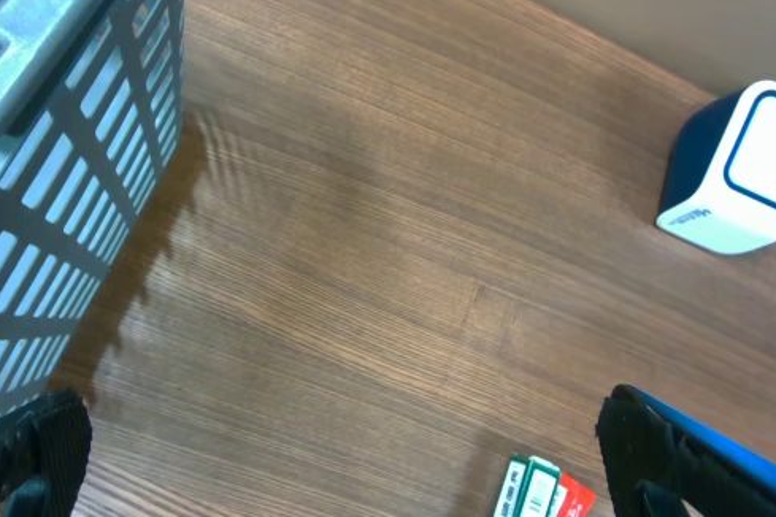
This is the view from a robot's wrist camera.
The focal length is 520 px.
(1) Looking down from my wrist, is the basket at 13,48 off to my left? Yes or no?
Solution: yes
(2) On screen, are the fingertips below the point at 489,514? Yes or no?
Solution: no
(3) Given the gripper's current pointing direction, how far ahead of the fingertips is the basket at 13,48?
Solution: 4.3cm
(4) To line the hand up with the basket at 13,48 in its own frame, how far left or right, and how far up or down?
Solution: 6.9cm to the left, 6.0cm up
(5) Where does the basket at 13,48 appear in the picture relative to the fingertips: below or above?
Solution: above
